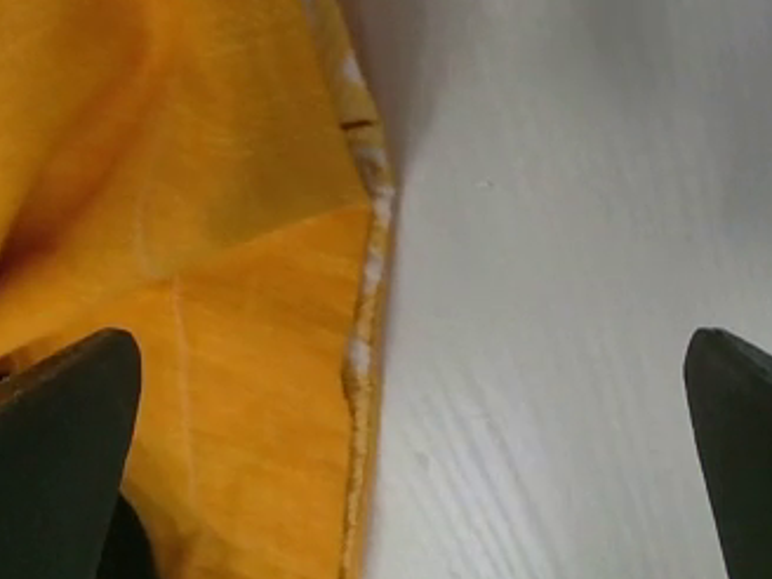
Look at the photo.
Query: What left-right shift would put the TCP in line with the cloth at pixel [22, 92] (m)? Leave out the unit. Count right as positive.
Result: -0.079
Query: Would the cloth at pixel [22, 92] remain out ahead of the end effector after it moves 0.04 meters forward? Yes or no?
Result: yes
